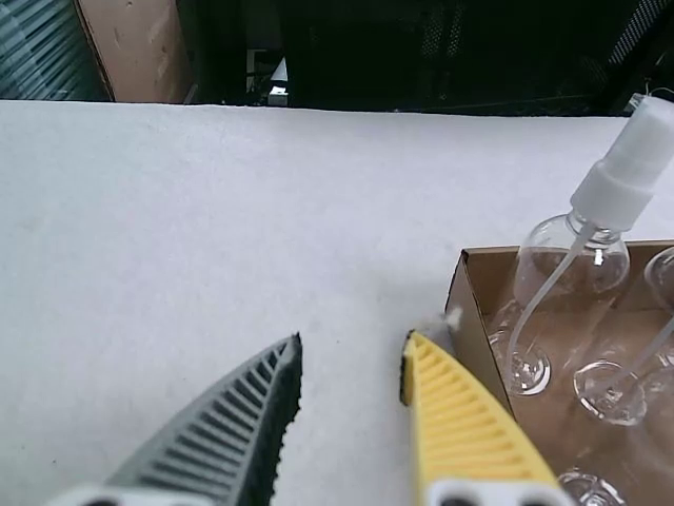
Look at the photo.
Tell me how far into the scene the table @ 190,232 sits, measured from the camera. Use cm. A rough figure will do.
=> About 33 centimetres
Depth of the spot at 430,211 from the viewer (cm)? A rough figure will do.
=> About 34 centimetres
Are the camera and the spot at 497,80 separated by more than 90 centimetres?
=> No
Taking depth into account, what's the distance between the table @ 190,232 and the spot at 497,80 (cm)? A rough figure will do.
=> About 41 centimetres
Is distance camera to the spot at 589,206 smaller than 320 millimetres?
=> Yes
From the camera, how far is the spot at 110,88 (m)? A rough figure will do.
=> About 1.02 metres
